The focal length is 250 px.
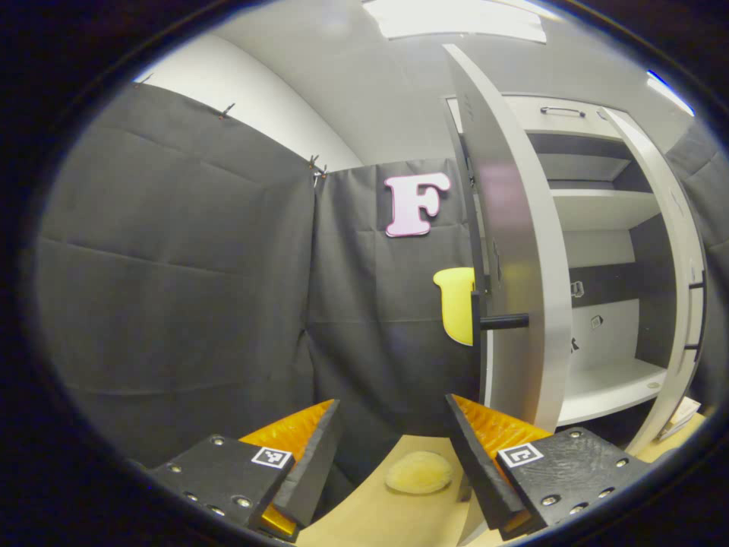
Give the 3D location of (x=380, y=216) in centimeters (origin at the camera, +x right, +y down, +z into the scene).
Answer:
(6.8, -28.8, 104.6)

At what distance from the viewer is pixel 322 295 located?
100.8cm

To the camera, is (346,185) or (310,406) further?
(346,185)

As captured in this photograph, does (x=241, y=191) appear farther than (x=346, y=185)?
No

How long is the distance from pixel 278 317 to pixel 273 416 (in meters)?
0.436

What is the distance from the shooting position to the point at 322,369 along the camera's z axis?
929 millimetres

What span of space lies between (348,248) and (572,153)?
91.0 cm

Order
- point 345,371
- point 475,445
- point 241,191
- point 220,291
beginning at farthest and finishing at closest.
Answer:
point 345,371
point 241,191
point 220,291
point 475,445

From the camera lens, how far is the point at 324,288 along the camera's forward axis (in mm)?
1014

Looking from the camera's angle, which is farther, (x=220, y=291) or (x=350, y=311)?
(x=350, y=311)

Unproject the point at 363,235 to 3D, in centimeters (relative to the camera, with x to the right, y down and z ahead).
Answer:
(-0.7, -18.5, 104.0)

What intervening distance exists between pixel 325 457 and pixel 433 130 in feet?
10.129

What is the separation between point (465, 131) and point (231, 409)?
3.418 feet

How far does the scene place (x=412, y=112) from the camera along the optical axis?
2.022m

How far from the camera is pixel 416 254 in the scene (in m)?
0.939

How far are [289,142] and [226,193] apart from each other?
4.481 ft

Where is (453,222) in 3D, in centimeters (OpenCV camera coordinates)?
(36.1, -23.8, 92.7)

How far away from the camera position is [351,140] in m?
2.616

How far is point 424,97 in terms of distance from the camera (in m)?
1.773

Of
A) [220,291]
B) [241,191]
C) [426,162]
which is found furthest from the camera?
[426,162]

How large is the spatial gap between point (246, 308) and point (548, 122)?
1031 millimetres

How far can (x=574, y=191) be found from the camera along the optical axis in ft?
0.983

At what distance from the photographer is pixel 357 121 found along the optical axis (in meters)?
2.255
